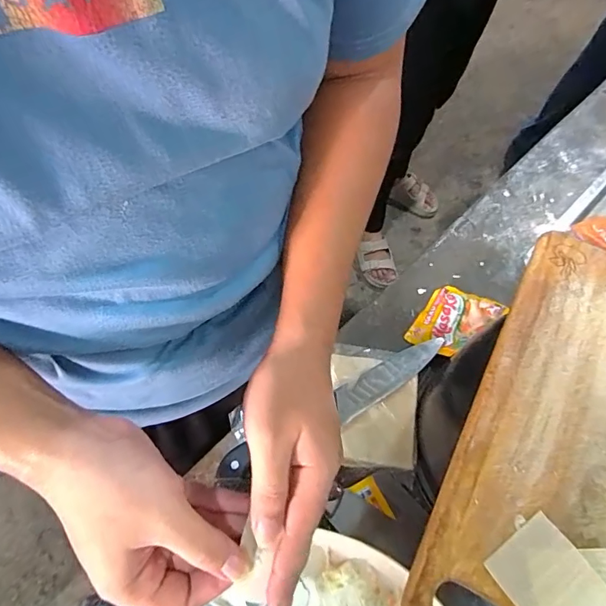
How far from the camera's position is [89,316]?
25.3 centimetres

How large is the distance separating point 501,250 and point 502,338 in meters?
0.27

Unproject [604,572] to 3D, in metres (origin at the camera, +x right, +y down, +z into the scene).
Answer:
(0.171, 0.152, 0.249)

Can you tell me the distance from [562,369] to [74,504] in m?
0.32

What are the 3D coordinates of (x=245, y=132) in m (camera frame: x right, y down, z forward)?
(-0.030, -0.090, 0.229)

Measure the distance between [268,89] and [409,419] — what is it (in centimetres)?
32.7

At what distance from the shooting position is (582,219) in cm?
56.7

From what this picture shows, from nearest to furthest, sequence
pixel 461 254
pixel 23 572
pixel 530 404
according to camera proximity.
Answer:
pixel 530 404
pixel 461 254
pixel 23 572

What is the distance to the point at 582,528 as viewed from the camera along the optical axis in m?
0.26

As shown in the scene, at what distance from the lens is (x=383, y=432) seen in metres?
0.43

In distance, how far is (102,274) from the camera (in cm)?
23.7

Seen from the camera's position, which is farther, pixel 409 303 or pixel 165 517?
pixel 409 303

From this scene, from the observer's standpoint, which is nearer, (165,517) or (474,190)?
(165,517)

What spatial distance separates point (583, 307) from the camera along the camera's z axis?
1.091 ft

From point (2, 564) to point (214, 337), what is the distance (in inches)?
46.19

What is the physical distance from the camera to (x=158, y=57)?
16.9 cm

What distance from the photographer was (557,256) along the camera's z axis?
0.35 metres

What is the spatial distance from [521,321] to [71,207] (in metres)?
0.30

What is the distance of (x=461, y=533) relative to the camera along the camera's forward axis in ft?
0.85

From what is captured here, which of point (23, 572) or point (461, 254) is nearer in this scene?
point (461, 254)

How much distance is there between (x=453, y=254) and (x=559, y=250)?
0.19 m

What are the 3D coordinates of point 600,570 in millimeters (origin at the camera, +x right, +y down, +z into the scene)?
(169, 152, 250)

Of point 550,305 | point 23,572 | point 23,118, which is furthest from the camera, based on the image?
point 23,572
